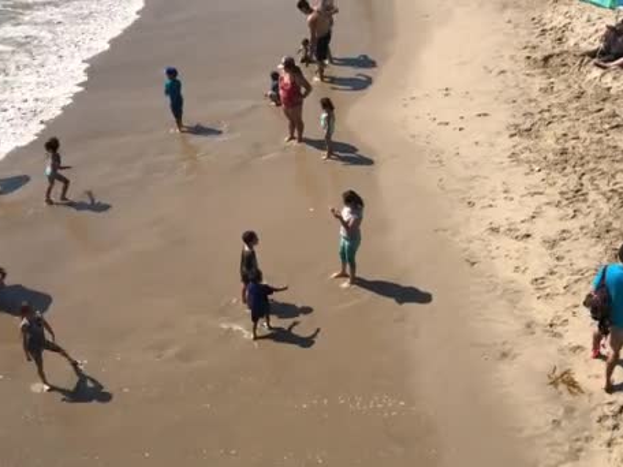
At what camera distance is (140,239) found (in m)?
11.5

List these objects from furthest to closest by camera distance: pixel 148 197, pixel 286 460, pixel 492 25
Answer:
pixel 492 25 > pixel 148 197 > pixel 286 460

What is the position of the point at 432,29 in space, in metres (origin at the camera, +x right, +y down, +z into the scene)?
(2.80, -4.73, 18.26)

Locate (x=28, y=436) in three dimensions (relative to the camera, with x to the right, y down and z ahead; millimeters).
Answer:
(-2936, 2104, 8378)

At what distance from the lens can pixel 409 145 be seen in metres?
13.3

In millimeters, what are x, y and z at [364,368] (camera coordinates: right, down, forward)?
(584, 1493, 8779)

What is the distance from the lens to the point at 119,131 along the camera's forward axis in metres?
14.8

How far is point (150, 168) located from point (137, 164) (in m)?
0.32

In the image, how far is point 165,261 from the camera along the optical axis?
1095 cm

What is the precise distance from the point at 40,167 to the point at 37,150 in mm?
749

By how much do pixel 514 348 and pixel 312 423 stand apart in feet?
8.12

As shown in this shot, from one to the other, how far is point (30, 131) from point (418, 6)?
9999 millimetres

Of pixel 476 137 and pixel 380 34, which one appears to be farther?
pixel 380 34

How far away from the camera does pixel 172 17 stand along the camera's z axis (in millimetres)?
20792

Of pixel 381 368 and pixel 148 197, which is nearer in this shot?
pixel 381 368

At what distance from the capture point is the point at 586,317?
9.01m

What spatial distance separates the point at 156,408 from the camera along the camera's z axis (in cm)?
853

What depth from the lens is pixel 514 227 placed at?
424 inches

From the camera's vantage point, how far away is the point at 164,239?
11443 mm

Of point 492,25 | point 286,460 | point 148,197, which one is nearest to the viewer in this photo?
point 286,460

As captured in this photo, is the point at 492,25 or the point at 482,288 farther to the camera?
the point at 492,25

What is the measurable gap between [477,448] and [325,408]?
5.26ft

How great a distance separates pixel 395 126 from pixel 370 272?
14.9 ft
